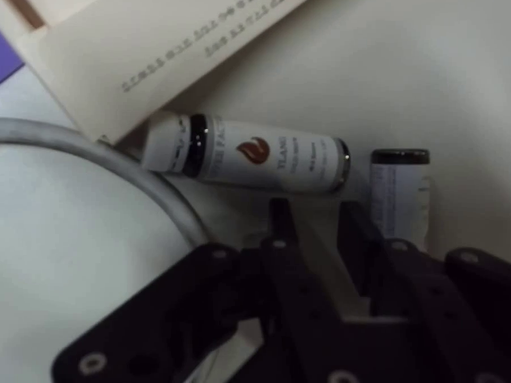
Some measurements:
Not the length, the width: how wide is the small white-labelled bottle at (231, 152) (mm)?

24 mm

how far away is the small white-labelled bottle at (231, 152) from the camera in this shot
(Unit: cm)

15 cm

